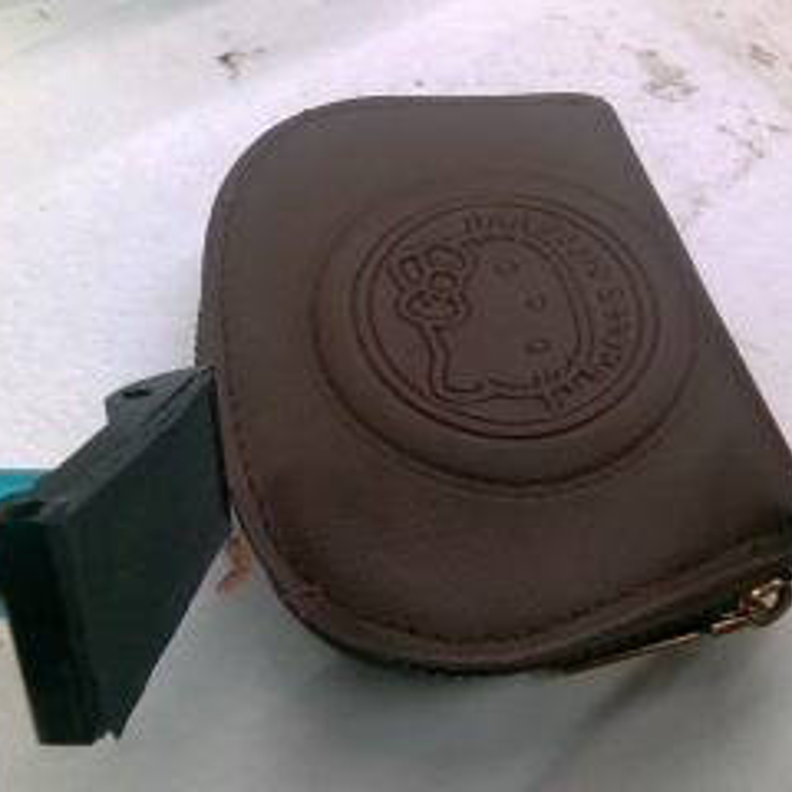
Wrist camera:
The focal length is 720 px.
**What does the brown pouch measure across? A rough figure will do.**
81 millimetres.

